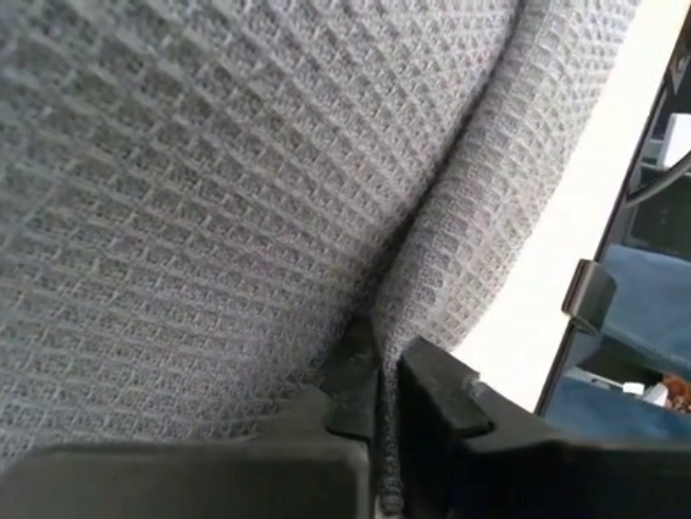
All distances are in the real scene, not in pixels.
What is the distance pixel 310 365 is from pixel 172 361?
35 mm

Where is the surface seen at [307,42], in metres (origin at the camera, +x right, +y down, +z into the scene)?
(-0.006, -0.031, 0.067)

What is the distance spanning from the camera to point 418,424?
7.3 cm

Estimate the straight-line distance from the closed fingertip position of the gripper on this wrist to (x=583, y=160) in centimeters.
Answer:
15.1

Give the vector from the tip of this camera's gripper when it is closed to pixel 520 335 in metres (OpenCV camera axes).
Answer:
(0.069, 0.012, 0.094)

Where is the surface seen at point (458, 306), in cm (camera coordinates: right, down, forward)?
(2.4, 1.0, 10.0)

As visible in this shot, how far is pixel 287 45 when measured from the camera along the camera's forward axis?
0.07 m

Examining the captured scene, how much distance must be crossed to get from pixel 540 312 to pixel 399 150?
0.15m

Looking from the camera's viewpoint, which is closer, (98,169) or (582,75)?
(98,169)

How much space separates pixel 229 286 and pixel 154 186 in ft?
0.07

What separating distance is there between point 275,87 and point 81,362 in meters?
0.05

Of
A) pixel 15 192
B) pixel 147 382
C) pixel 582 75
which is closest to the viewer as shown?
pixel 15 192

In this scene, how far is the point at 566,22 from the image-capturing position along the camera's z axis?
99 millimetres

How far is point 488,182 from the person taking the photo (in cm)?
9.8

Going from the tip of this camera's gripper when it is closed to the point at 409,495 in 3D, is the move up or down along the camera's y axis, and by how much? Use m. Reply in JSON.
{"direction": "down", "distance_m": 0.020}

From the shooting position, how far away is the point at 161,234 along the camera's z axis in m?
0.07

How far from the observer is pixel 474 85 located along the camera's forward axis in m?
0.10

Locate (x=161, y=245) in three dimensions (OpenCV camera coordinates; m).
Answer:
(-0.028, -0.002, 0.070)

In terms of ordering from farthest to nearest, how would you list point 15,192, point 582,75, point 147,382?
1. point 582,75
2. point 147,382
3. point 15,192

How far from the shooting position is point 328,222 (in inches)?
3.46

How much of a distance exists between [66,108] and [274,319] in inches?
2.01

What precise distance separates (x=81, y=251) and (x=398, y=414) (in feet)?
0.19

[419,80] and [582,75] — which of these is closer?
[419,80]

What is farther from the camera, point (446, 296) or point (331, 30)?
point (446, 296)

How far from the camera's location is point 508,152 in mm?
99

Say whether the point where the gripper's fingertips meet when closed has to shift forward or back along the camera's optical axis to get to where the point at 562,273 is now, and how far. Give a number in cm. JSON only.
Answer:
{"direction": "forward", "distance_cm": 11.1}

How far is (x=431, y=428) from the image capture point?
6.6cm
